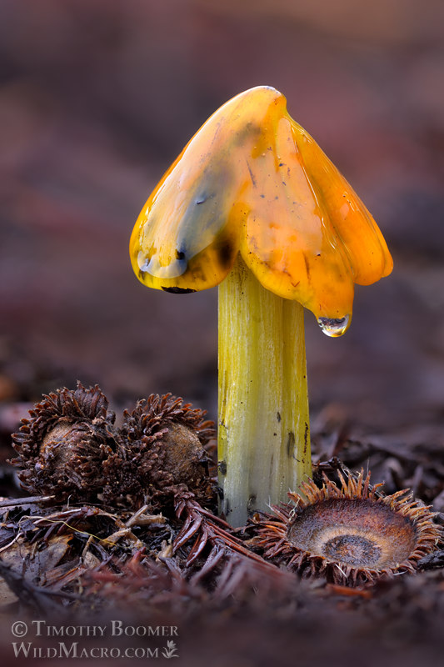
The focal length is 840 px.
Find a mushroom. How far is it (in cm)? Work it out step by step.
Position in the image: (260, 276)
Opposite edges: (253, 89), (270, 503)
Size in pixels = √((270 - 253)² + (503 - 89)²) = 414 px
Actual size ≈ 6.2 cm
Depth = focal length · actual size / size in pixels = 840 · 6.2 / 414 = 12.6 cm
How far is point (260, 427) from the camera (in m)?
0.134
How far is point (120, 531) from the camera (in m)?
0.118
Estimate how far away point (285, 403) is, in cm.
13.4
